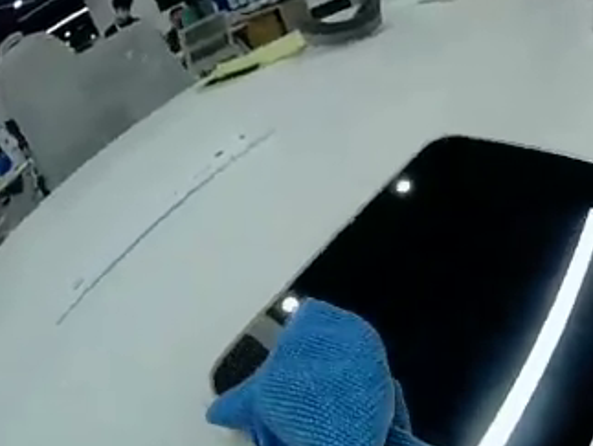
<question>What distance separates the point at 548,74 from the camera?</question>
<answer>Depth: 31.7 centimeters.</answer>
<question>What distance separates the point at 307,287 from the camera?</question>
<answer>Depth: 19.9 centimeters.</answer>
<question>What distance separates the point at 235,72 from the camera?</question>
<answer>Depth: 80.7 centimeters.</answer>
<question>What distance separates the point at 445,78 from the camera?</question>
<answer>Depth: 37.9 centimeters.</answer>
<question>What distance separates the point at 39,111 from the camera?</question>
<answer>Depth: 79.7 centimeters.</answer>
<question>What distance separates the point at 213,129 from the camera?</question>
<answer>Depth: 52.4 centimeters.</answer>
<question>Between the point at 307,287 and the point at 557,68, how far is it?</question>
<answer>Just about 35.5 centimeters.</answer>
